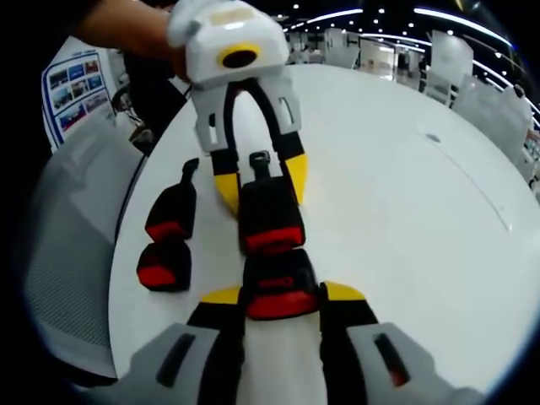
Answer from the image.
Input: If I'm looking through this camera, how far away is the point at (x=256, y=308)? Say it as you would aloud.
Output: ten centimetres
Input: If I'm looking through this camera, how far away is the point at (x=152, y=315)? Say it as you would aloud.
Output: twelve centimetres
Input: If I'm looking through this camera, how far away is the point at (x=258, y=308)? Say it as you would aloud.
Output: ten centimetres
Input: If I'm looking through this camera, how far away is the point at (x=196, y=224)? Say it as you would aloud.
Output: eighteen centimetres
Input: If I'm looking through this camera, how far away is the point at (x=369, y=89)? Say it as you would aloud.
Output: forty-nine centimetres
